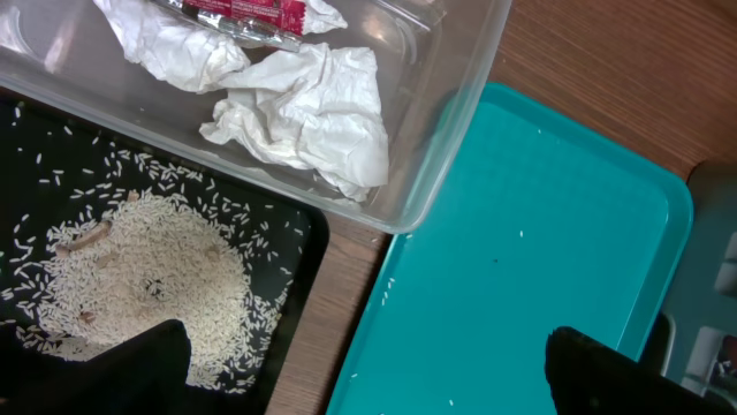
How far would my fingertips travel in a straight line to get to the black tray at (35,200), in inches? 11.7
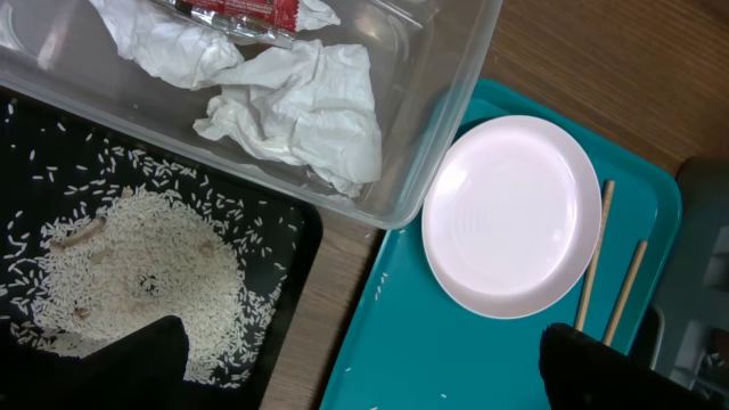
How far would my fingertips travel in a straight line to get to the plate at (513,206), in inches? 11.7
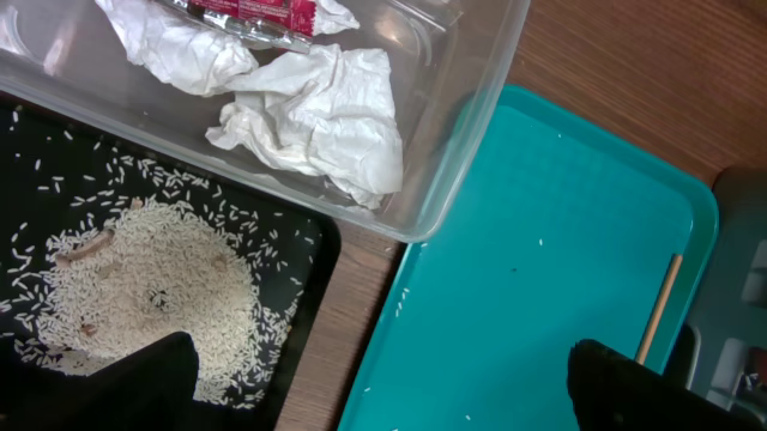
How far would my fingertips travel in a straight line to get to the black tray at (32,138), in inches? 12.0
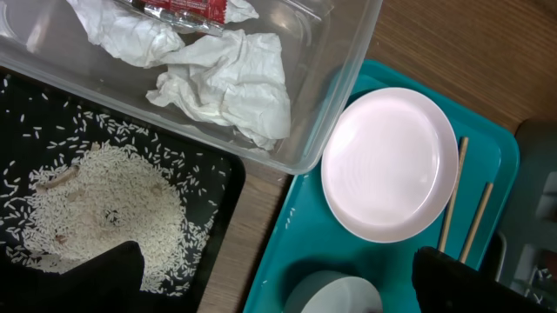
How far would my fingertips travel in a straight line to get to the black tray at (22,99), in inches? 11.9
